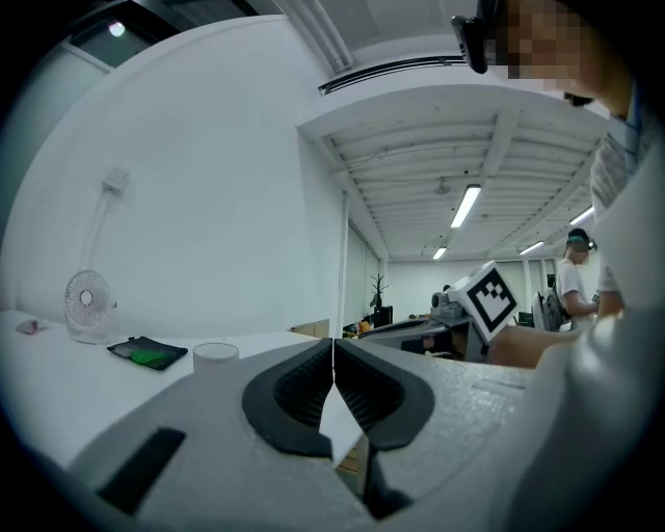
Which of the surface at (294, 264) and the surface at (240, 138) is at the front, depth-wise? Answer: The surface at (294, 264) and the surface at (240, 138) differ in depth, and the closer of them is the surface at (240, 138).
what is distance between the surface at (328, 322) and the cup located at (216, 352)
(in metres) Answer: A string stretched from the surface at (328, 322) to the cup located at (216, 352) would measure 1.47 meters.
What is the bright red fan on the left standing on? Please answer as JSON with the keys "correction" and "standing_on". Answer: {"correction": "The fan is white, not bright red.", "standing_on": "a white tabletop"}
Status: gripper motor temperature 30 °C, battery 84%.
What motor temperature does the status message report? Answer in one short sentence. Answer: The gripper motor temperature is reported as 30 °C.
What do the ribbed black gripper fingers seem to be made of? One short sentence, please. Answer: They seem to be made of a rubbery or flexible plastic material.
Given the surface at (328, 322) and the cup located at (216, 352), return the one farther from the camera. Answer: Of the surface at (328, 322) and the cup located at (216, 352), the one sitting further away is the surface at (328, 322).
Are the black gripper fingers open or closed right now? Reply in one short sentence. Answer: The gripper looks closed, with its finger tips touching or nearly touching.
